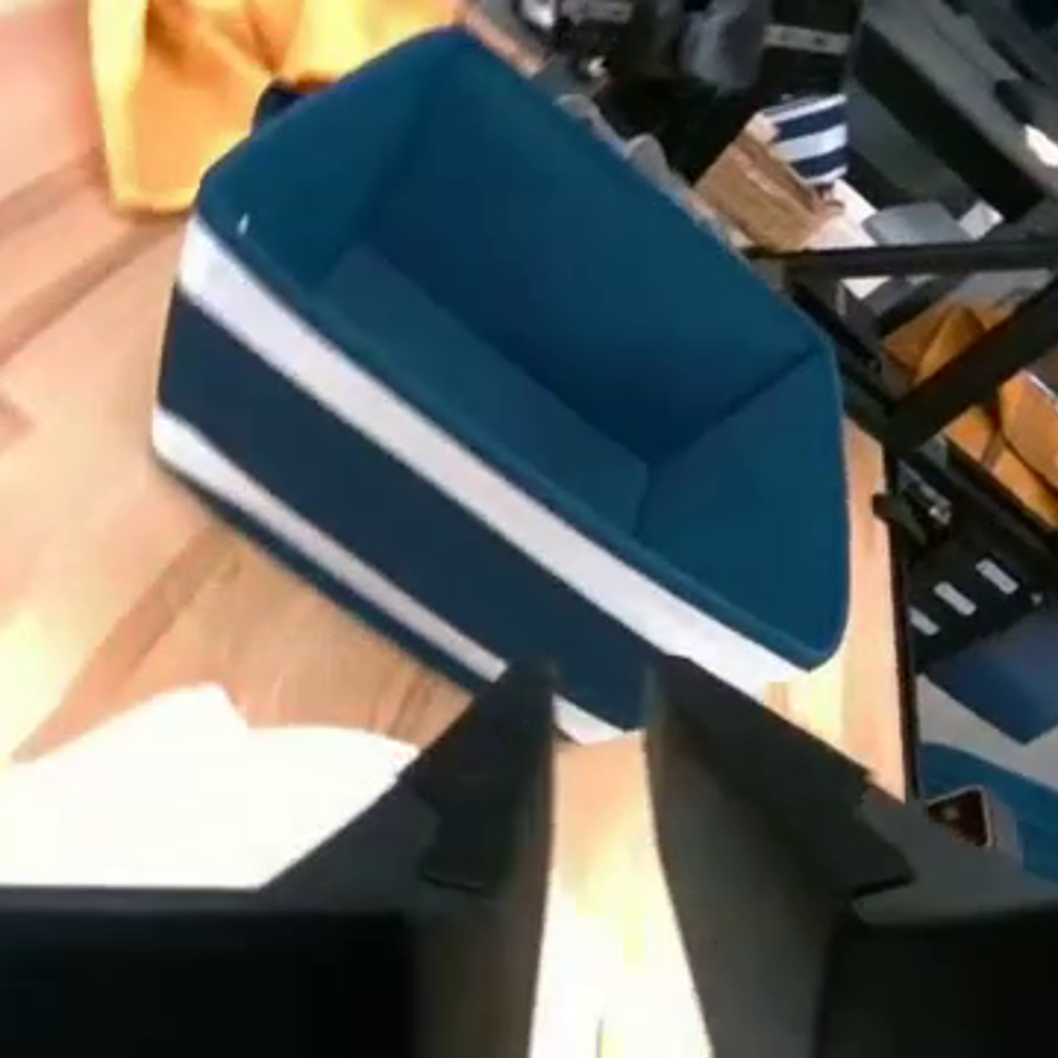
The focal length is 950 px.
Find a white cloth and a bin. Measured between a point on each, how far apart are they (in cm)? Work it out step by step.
White cloth: at (177, 794), depth ≈ 32.6 cm
Bin: at (512, 383), depth ≈ 56.8 cm
Difference in the image plane ≈ 21.8 cm
Depth difference = 56.8 - 32.6 = 24.2 cm
Total distance = √(difference in the image plane² + depth difference²) = √(21.8² + 24.2²) = 32.6 cm
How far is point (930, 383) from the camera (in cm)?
84.3
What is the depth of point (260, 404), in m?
0.338
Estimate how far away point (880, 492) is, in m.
0.776
